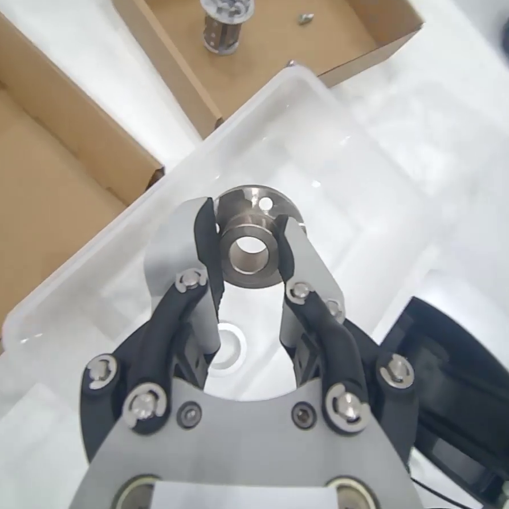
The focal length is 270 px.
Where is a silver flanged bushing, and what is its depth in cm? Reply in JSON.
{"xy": [227, 3], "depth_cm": 27.2}
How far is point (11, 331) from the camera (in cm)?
15.2
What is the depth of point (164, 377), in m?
0.068
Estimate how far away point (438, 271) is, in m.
0.662
